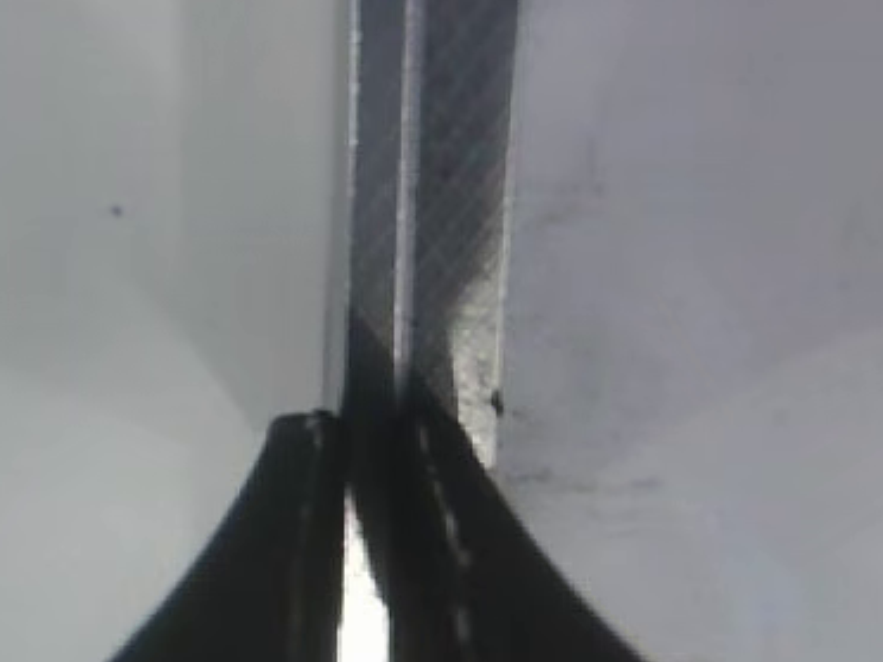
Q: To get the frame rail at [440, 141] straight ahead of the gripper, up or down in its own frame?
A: up
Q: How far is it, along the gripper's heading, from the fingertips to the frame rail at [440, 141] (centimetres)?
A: 0.9 cm
